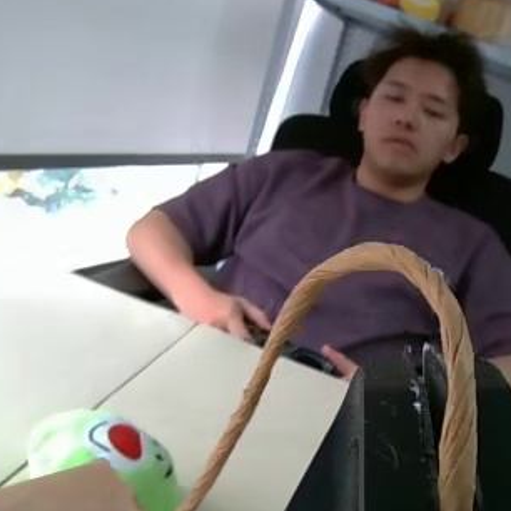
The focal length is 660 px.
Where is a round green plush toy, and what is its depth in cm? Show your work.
Position in the image: (74, 438)
Edge pixels: (33, 431), (176, 481)
Span in pixels = sqrt((176 - 33)**2 + (481 - 431)**2) = 151 px
Physical span ~ 8.7 cm
Distance = focal length * physical span / span in pixels = 660 * 8.7 / 151 = 38.0 cm
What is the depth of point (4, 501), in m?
0.15
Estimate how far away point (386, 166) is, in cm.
106.3
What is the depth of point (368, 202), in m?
1.07
